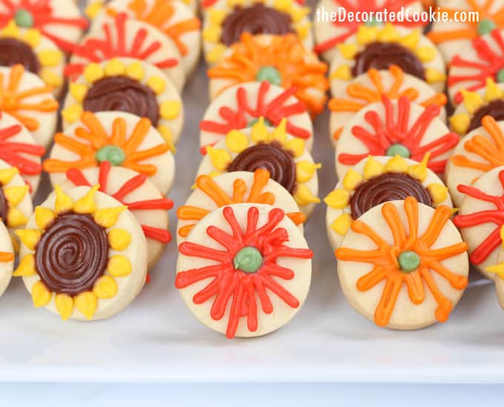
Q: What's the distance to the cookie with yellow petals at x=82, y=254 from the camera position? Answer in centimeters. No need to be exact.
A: 28 centimetres
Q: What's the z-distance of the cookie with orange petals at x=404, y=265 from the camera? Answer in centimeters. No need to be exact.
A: 27 centimetres
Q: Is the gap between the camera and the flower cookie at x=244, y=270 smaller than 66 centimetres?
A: yes
